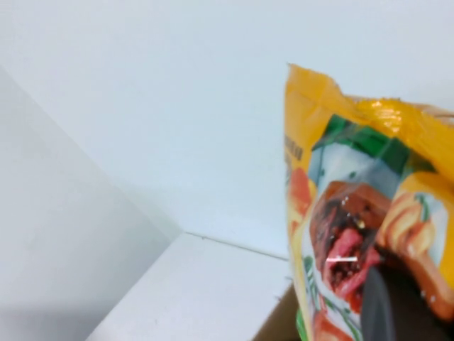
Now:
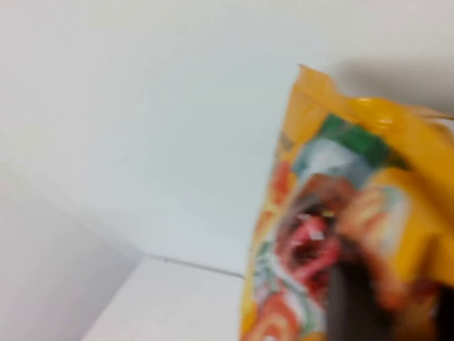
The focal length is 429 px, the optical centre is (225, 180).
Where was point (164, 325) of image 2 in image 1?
[202, 292]
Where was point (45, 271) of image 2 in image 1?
[98, 238]
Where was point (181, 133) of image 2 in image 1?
[256, 145]
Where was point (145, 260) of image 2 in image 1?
[183, 239]
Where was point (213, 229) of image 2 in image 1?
[260, 217]
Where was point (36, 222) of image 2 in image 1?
[96, 195]
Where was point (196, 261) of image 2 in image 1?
[235, 243]
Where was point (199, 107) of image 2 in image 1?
[277, 131]
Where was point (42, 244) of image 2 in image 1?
[99, 215]
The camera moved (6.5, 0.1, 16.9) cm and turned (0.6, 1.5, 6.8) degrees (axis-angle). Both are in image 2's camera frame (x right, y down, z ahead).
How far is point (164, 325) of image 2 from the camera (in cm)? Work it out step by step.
In image 1: (202, 292)
Lens distortion: small
Without the rotation = (202, 292) rotated by (-0.6, -1.5, -6.8) degrees = (204, 300)
Disparity in x = 204 − 164 = 40 px
Pixels from centre = 204 − 225 = -21 px
Depth = (focal length × move right − pixels from centre × move ahead) / disparity = (429 × 6.5 − (-21) × 16.9) / 40 = (2788.5 − (-354.9)) / 40 = 3143.4 / 40 = 78.6 cm
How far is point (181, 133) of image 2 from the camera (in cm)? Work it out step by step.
In image 1: (256, 145)
Lens distortion: small
Without the rotation = (256, 145) rotated by (-0.6, -1.5, -6.8) degrees = (241, 147)
Disparity in x = 241 − 181 = 60 px
Pixels from centre = 241 − 225 = 16 px
Depth = (focal length × move right − pixels from centre × move ahead) / disparity = (429 × 6.5 − 16 × 16.9) / 60 = (2788.5 − 270.4) / 60 = 2518.1 / 60 = 42.0 cm
